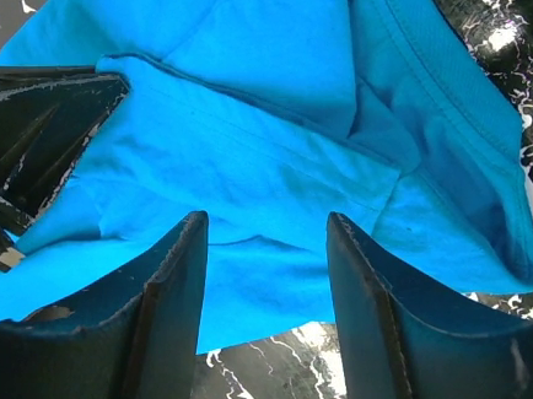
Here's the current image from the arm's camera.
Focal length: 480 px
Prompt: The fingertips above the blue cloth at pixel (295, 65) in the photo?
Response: no

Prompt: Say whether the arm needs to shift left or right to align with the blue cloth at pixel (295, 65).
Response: right

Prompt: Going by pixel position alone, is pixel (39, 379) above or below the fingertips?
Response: below

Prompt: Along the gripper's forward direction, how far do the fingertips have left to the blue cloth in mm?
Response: about 83 millimetres

